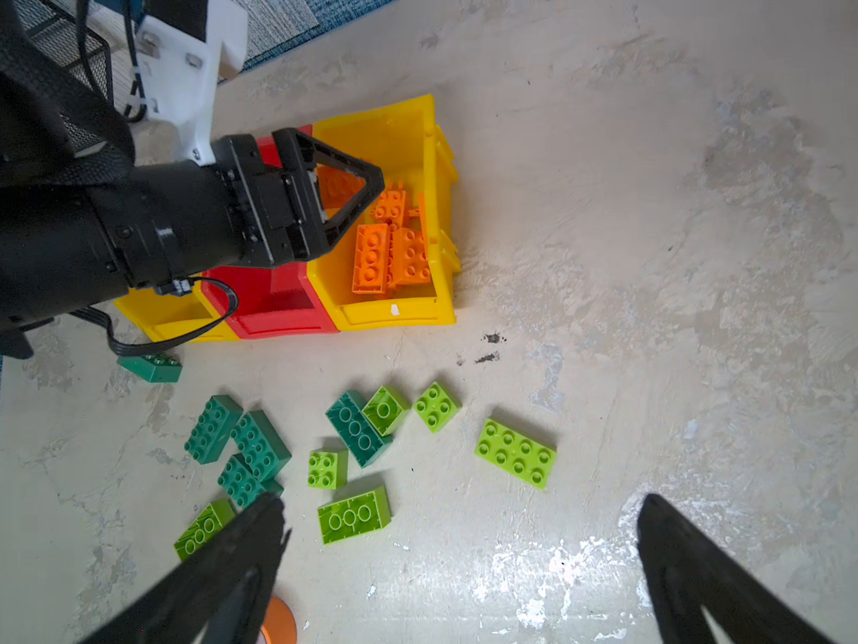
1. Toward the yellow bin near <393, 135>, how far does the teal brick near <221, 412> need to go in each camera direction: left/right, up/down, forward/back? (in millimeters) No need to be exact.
196 millimetres right; 258 millimetres up; 51 millimetres back
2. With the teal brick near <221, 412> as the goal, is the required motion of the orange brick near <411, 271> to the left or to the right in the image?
left
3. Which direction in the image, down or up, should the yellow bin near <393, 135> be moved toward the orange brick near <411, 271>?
down
